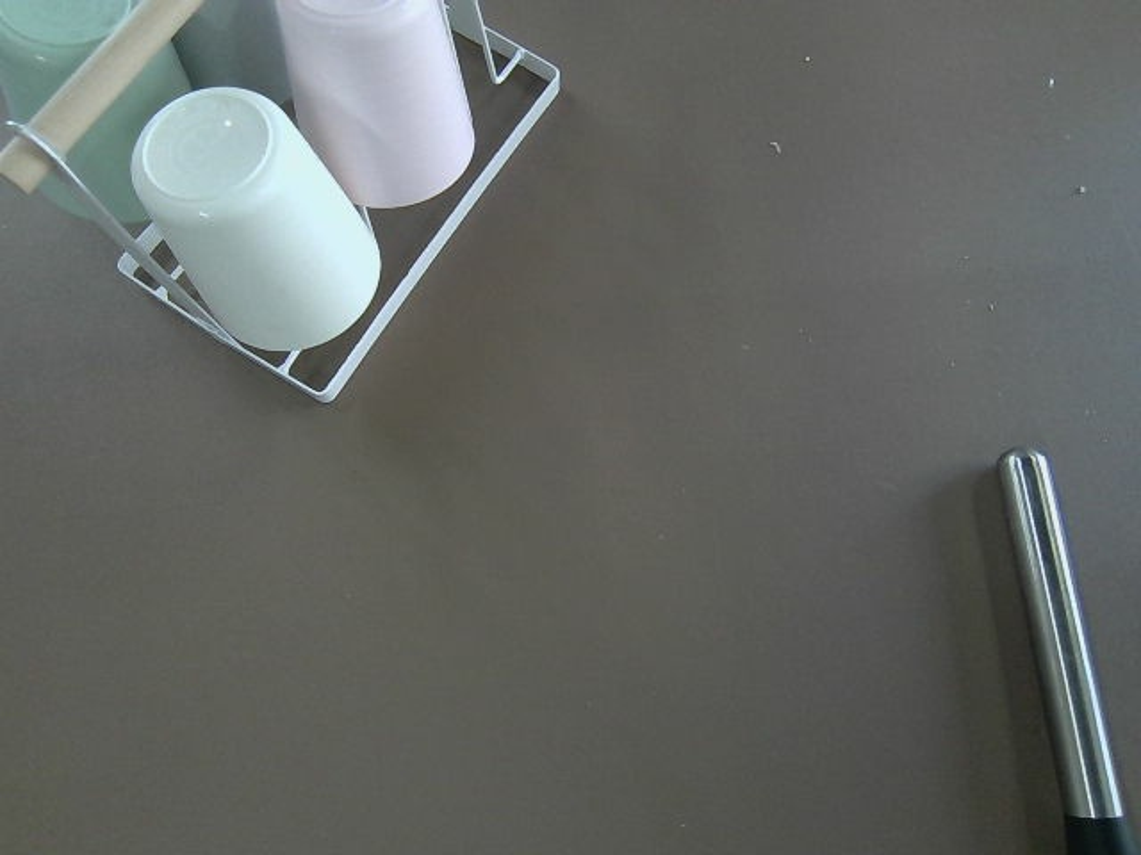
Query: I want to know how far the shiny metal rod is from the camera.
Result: 37.7 centimetres
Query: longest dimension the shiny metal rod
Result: 17.2 centimetres
